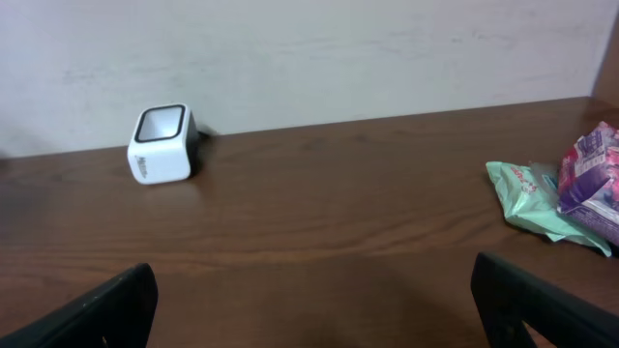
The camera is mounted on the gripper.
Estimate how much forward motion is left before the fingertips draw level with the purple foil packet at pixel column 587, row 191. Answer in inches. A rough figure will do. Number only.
7
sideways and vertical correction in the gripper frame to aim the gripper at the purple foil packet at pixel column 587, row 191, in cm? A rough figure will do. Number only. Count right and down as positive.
25, 6
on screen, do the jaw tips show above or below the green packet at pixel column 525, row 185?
below
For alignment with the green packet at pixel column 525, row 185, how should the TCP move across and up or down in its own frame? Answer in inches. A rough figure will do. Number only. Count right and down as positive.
9, 3
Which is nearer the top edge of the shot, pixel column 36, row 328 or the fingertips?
the fingertips
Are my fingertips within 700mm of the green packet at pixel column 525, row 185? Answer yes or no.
yes
